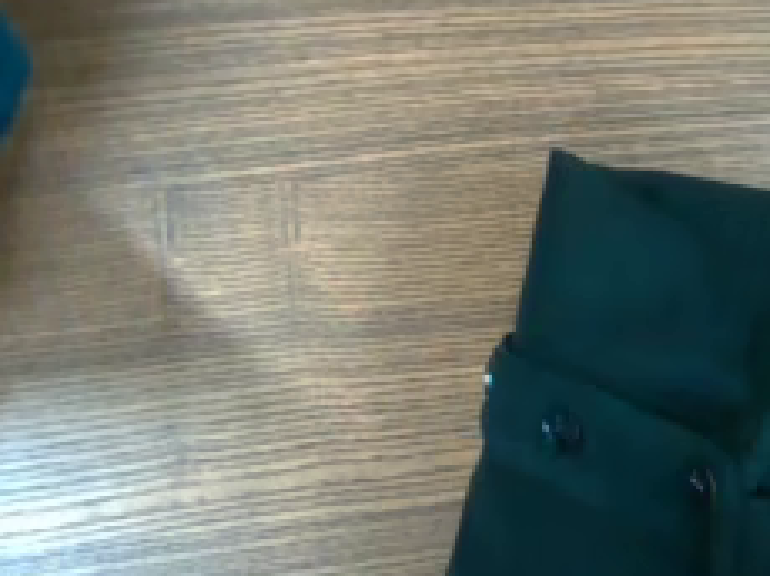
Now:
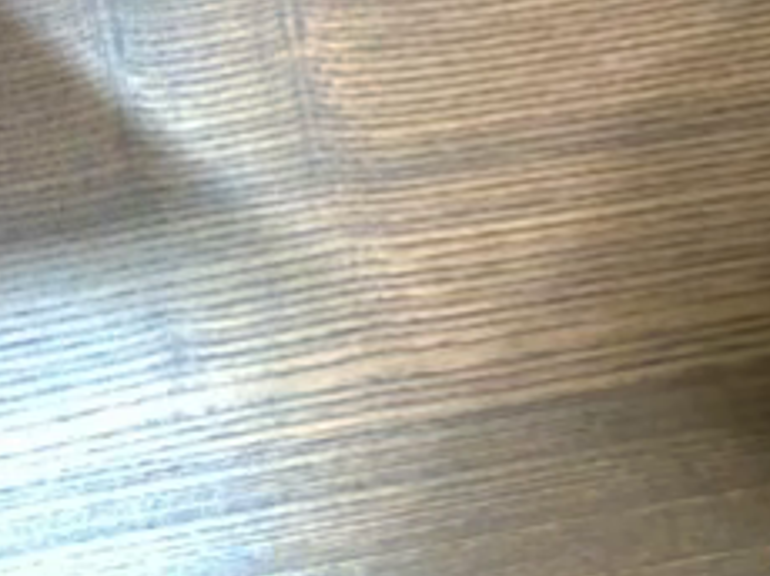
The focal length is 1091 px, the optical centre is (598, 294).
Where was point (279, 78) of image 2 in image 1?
[278, 265]
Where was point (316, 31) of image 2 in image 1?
[307, 235]
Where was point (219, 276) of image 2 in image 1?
[219, 400]
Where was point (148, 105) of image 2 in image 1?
[186, 277]
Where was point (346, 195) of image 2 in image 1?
[317, 348]
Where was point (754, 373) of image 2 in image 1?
hidden
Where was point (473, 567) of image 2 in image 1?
out of view
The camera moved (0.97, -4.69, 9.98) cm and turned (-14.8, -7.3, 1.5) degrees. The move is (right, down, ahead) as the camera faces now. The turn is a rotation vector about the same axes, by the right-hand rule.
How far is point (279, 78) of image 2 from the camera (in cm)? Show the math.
Same point in image 1: (278, 265)
Lens distortion: small
Corrected for the turn = (278, 265) rotated by (14.8, 7.3, -1.5) degrees = (411, -14)
Parallax in x = 411 - 279 = 132 px
Pixels from centre = 411 - 598 = -187 px
Depth = (focal length × move right - pixels from centre × move ahead) / parallax = (1091 × 0.97 - (-187) × 9.98) / 132 = (1058.27 - (-1866.26)) / 132 = 2924.53 / 132 = 22.2 cm
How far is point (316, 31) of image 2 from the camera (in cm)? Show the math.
Same point in image 1: (307, 235)
Lens distortion: small
Corrected for the turn = (307, 235) rotated by (14.8, 7.3, -1.5) degrees = (437, -47)
Parallax in x = 437 - 316 = 121 px
Pixels from centre = 437 - 598 = -161 px
Depth = (focal length × move right - pixels from centre × move ahead) / parallax = (1091 × 0.97 - (-161) × 9.98) / 121 = (1058.27 - (-1606.78)) / 121 = 2665.05 / 121 = 22.0 cm
